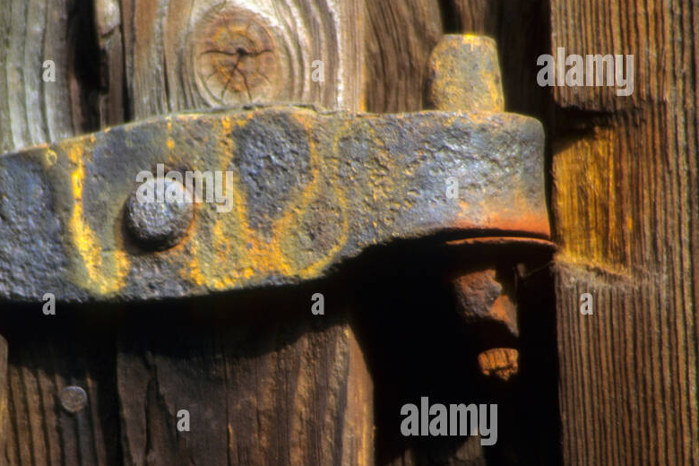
Please tell me the depth of the surface at (x=473, y=12) as seen from the camera. 39.3 cm
The protruding bolt at (x=464, y=74) — depth? 37.1 cm
how far between the round bolt head at (x=159, y=214) and the knot in wood at (x=237, y=56) 5.7 cm
